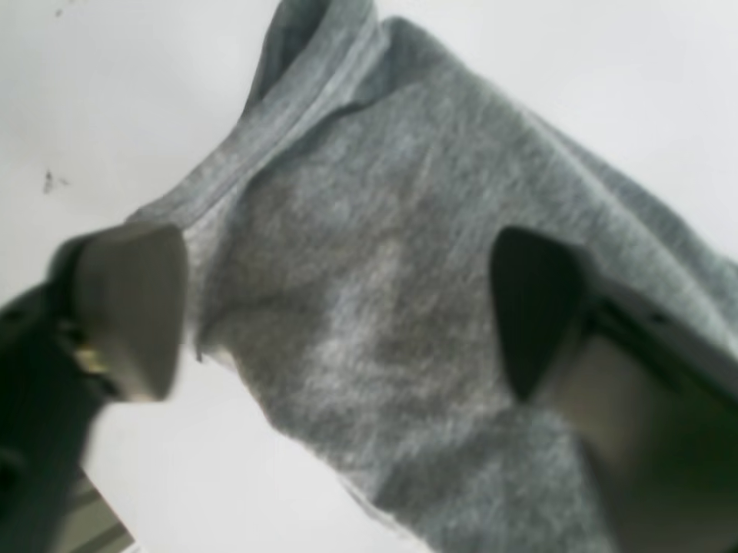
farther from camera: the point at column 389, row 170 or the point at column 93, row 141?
The point at column 93, row 141
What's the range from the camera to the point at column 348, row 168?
16.4 centimetres
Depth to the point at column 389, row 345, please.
16.2 centimetres
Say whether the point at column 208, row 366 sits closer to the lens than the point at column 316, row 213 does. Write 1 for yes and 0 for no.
0
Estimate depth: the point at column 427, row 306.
16.1 centimetres
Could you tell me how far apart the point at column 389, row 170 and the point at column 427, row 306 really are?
5.4 centimetres
